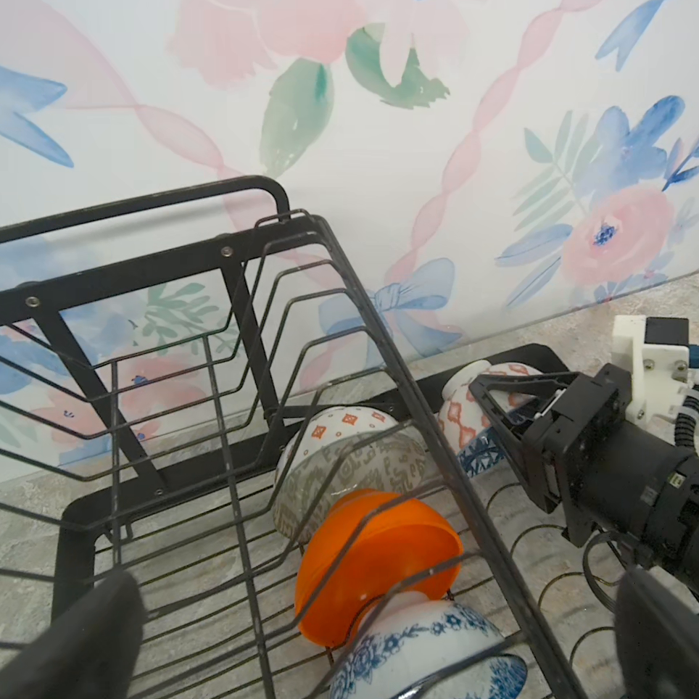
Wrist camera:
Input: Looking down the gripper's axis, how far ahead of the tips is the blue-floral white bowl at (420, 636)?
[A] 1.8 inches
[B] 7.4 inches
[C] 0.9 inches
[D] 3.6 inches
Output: [D] 3.6 inches
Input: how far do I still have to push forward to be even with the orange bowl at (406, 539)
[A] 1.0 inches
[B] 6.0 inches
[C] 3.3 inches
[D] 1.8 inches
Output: [B] 6.0 inches
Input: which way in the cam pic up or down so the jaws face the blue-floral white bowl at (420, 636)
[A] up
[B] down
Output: [B] down
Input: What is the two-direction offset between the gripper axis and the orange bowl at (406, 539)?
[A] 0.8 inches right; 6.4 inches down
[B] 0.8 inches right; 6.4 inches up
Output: [A] 0.8 inches right; 6.4 inches down
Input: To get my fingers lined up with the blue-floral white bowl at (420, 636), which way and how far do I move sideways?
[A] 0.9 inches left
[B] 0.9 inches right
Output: [B] 0.9 inches right
